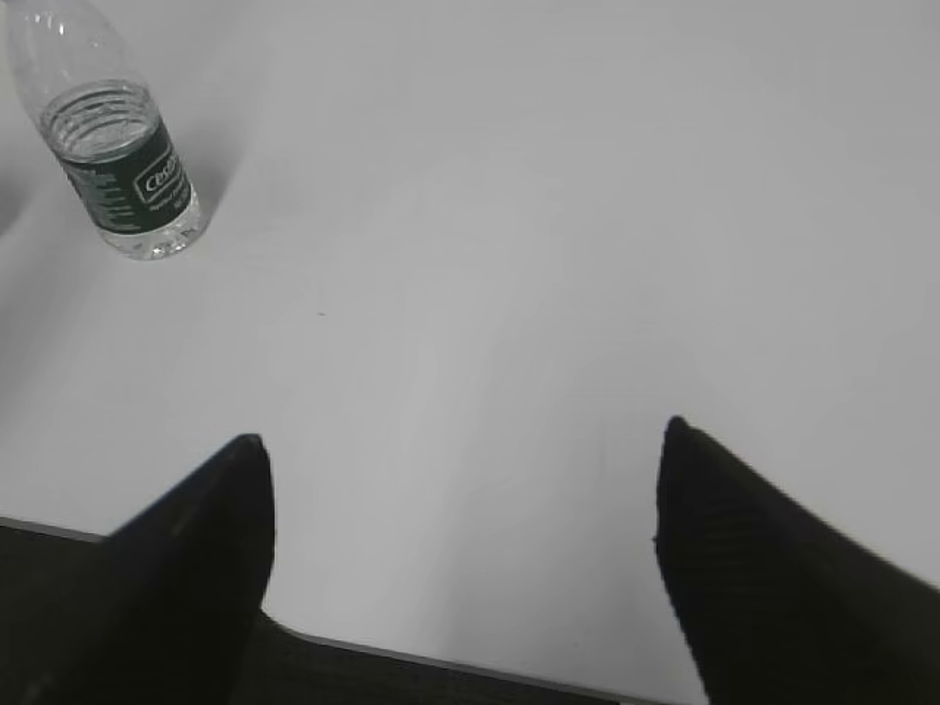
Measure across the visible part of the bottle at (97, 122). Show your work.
Actual span ≈ 5.5 cm
Endpoints: (50, 147), (150, 94)
Apparent span = √((150 - 50)² + (147 - 94)²) = 113 px
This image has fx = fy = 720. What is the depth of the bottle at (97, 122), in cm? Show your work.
Depth = focal length × actual span / apparent span = 720 × 5.5 / 113 = 35.0 cm
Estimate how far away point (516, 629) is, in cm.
31.0
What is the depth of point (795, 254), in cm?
42.8
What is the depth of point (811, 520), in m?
0.090
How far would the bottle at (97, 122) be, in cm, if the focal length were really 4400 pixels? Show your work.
Depth = focal length × actual span / apparent span = 4400 × 5.5 / 113 = 214.2 cm
